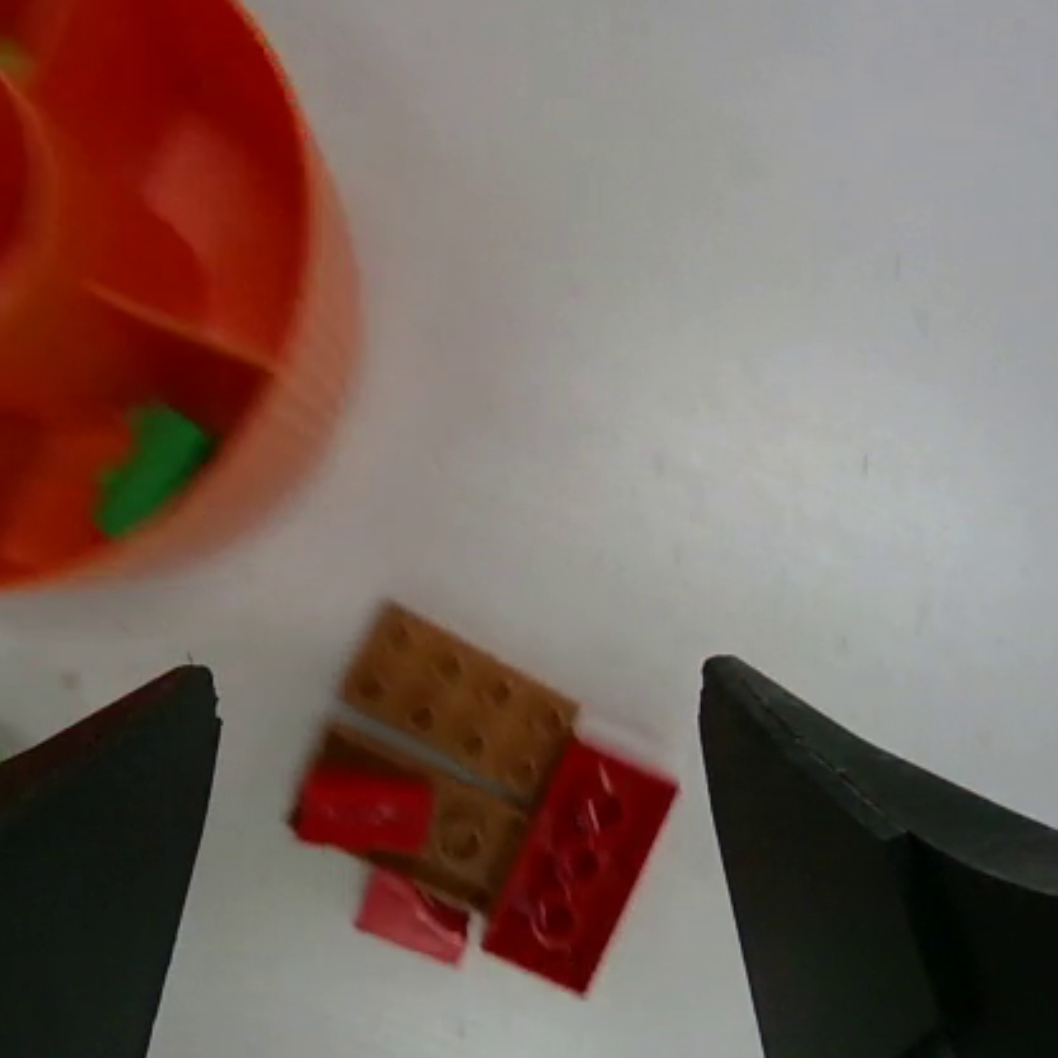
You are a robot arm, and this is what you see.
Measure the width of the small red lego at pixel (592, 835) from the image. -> 1.2 in
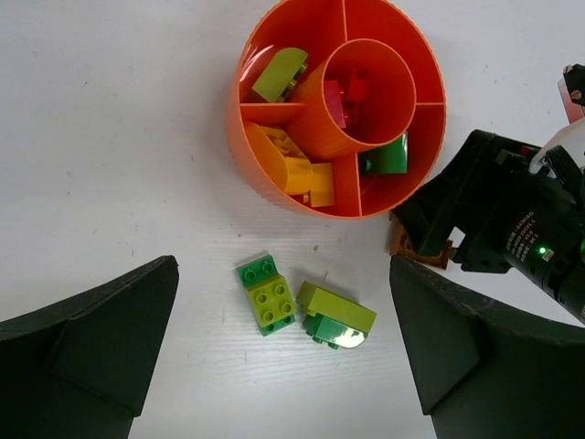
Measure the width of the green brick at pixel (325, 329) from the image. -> 0.8 in
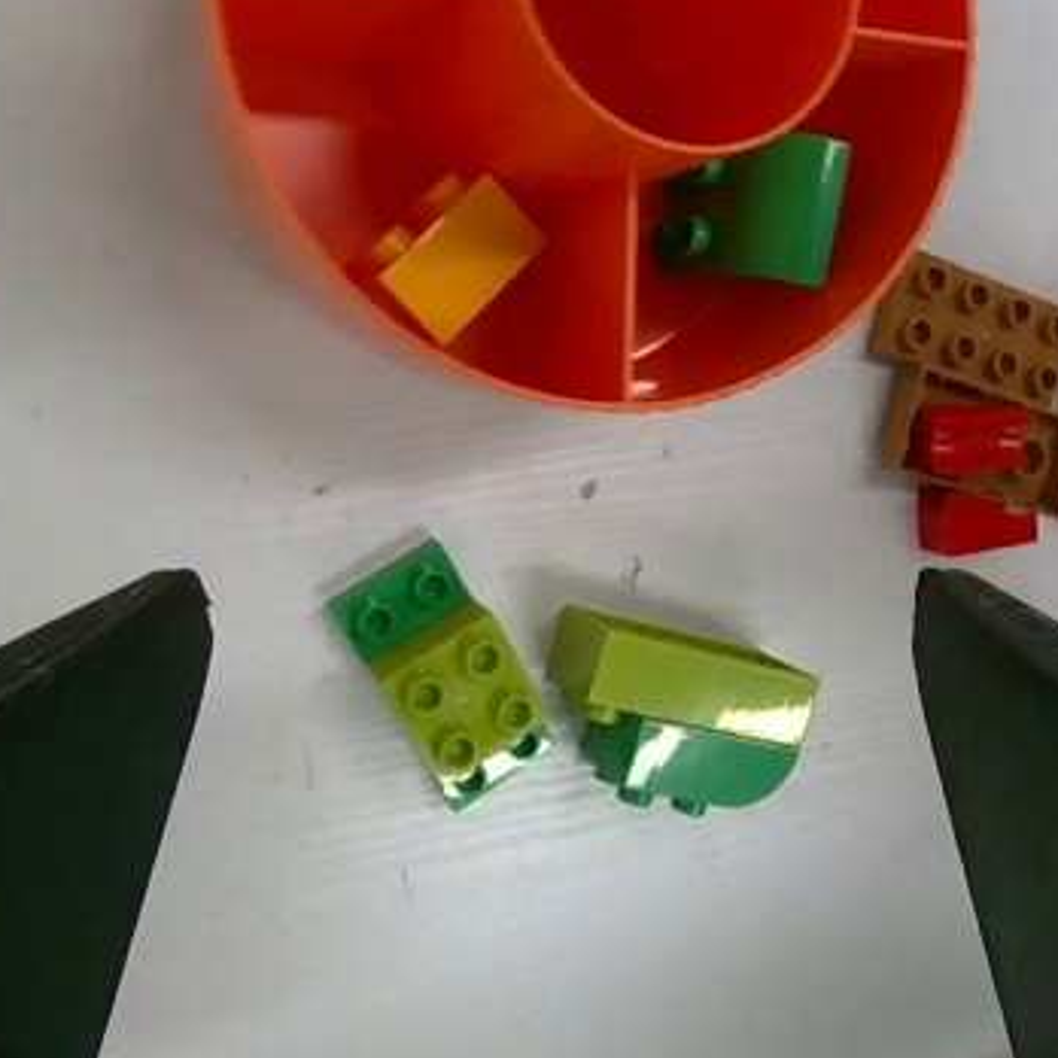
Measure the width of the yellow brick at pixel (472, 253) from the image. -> 0.8 in
